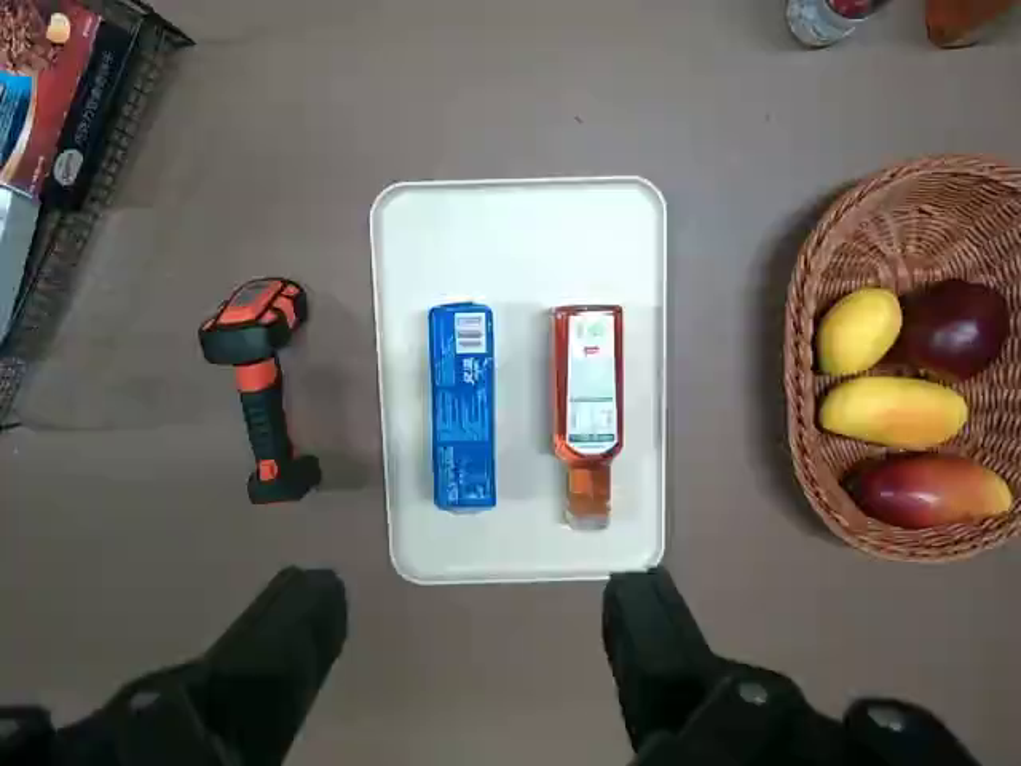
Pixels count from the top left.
[request] Let's figure out how wide the white rectangular tray at (x=522, y=248) is. Reply in plain English.
[reply] I'd put it at 26.5 centimetres.
[request] Guess the length of the white rectangular tray at (x=522, y=248). Reply in plain English.
[reply] Looks like 37.7 centimetres.
[request] What is the direct line distance between the white rectangular tray at (x=522, y=248) and the black-and-red handheld scanner at (x=257, y=319)? Reply in plain English.
[reply] About 23.4 centimetres.
